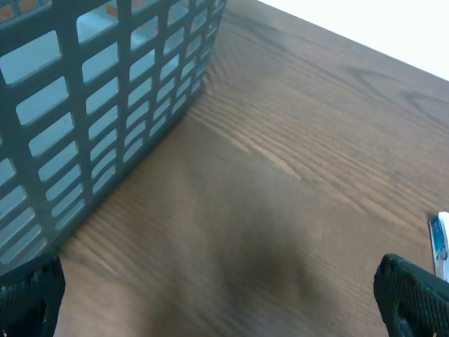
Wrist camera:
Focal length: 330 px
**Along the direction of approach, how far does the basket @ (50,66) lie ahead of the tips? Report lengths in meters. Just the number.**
0.064

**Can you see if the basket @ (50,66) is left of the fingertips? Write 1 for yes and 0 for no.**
1

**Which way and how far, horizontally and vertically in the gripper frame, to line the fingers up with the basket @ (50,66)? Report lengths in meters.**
left: 0.067, up: 0.047

